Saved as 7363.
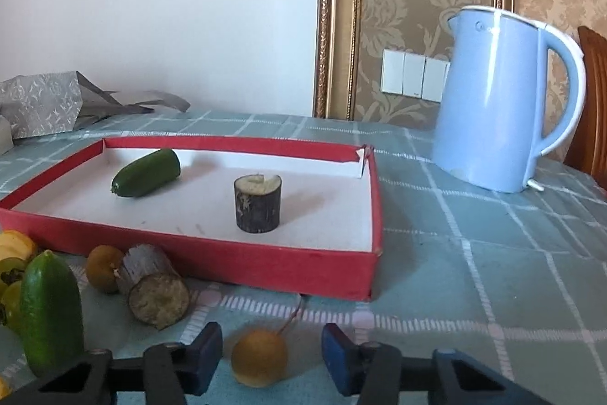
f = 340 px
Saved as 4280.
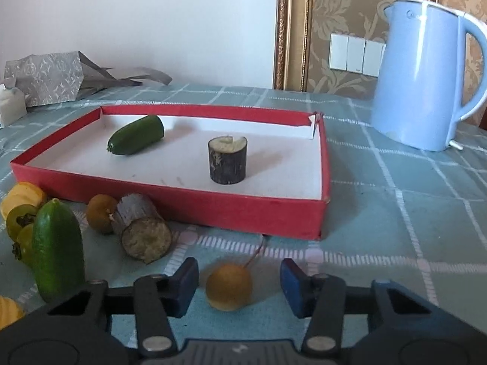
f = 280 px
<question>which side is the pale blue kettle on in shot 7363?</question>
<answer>Right.</answer>
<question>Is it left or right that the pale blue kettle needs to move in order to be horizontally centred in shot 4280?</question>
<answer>Left.</answer>
